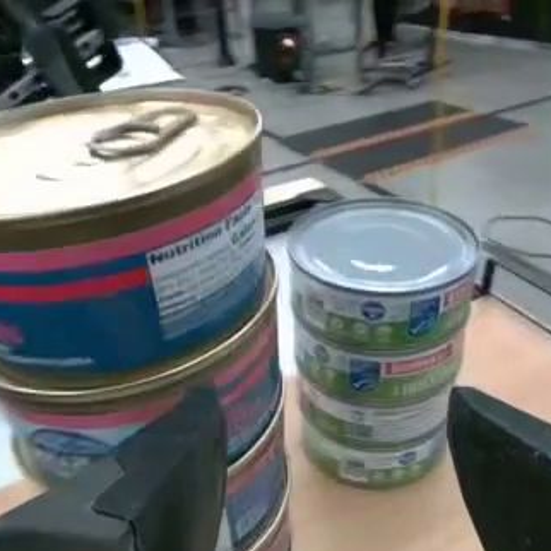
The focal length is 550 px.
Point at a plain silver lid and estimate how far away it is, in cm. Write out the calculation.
Position in the image: (372, 245)
Edge pixels: (290, 246), (476, 246)
Size in pixels = 476 - 290 = 186 px
Actual size: about 8.2 cm
Distance = focal length * actual size / size in pixels = 550 * 8.2 / 186 = 24.2 cm
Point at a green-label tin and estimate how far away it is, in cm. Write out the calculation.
Position in the image: (363, 379)
Edge pixels: (299, 365), (458, 370)
Size in pixels = sqrt((458 - 299)^2 + (370 - 365)^2) = 159 px
Actual size: about 7.4 cm
Distance = focal length * actual size / size in pixels = 550 * 7.4 / 159 = 25.6 cm
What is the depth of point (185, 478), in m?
0.079
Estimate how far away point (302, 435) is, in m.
0.311
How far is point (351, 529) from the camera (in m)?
0.269
